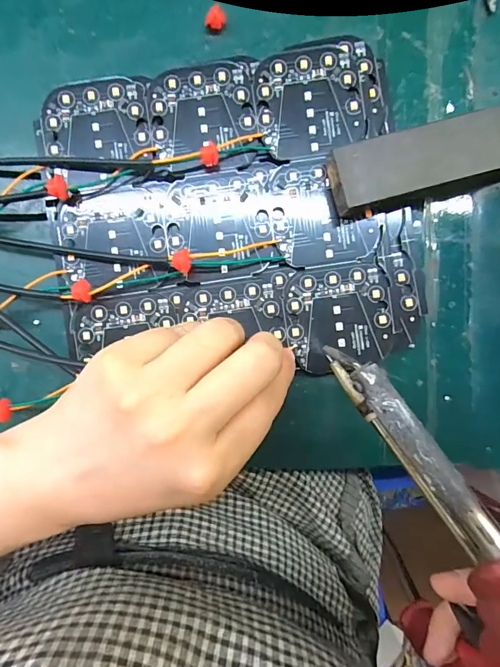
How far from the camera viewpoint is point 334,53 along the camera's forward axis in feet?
0.668

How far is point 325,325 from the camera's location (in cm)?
20.8

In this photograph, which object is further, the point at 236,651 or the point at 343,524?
the point at 343,524

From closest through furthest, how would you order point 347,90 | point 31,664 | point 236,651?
point 31,664, point 236,651, point 347,90

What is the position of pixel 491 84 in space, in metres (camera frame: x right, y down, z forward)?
(0.129, -0.133, 0.216)

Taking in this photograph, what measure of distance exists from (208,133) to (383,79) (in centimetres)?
9.4

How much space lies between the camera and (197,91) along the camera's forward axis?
8.06 inches

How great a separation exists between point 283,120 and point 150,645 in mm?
245

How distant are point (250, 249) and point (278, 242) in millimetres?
15

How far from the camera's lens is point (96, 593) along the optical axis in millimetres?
186

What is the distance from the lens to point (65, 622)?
165mm

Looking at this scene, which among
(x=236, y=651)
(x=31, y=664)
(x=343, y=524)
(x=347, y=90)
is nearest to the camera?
(x=31, y=664)

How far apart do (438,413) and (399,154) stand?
0.136 m

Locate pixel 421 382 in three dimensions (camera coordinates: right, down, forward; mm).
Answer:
(93, 27, 219)

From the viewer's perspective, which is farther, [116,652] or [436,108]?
[436,108]

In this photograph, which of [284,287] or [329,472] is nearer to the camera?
[284,287]

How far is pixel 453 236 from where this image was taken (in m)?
0.217

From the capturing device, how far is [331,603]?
30.4cm

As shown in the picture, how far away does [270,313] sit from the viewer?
208 mm

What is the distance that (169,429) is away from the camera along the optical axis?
13.9 cm

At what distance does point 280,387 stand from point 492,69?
0.206m

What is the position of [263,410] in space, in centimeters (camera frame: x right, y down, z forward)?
(0.5, 3.1, 16.4)

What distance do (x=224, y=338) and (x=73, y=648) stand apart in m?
0.131
